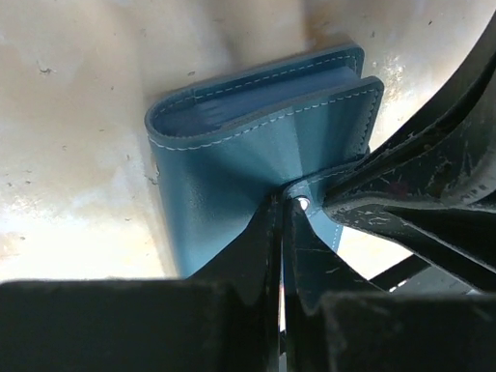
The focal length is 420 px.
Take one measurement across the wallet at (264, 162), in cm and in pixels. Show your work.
True size ≈ 7.2 cm
Opposite edges: (158, 184), (366, 142)
Size in the image = √((366 - 158)² + (184 - 142)²) = 212 px
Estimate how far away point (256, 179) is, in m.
0.136
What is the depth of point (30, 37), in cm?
9.2
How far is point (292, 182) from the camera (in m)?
0.145
